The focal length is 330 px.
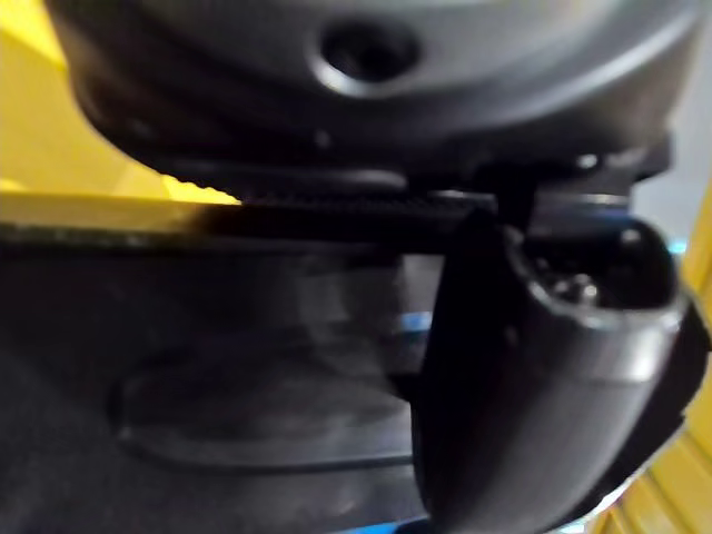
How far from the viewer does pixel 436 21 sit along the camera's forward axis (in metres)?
0.039

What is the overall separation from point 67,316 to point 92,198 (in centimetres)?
3.0

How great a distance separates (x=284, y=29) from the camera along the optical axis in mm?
39

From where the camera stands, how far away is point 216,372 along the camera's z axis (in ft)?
0.296

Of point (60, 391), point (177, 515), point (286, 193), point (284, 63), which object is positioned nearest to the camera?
point (284, 63)

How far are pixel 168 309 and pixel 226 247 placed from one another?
2.2 cm

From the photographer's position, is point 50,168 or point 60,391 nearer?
point 60,391

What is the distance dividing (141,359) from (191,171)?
0.178ft

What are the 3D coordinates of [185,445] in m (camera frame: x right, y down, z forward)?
(-0.054, 0.046, 0.097)

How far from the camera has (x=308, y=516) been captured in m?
0.114

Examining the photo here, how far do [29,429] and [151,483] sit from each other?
0.035 m

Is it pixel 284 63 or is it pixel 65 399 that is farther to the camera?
pixel 65 399

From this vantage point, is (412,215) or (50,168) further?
(50,168)

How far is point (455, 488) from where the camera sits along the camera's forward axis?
64 millimetres

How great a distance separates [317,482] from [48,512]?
0.083m

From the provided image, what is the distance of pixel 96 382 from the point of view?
86mm

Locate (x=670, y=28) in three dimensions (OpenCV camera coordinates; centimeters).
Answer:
(3.6, -3.1, 3.9)

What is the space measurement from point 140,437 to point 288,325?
0.054 metres

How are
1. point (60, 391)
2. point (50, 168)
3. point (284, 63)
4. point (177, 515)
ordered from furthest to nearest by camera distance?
point (50, 168), point (177, 515), point (60, 391), point (284, 63)

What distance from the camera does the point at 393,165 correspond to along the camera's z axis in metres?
0.055

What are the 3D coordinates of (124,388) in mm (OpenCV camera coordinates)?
(-65, 27, 88)

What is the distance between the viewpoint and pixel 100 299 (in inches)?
3.13

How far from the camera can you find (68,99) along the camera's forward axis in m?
0.146
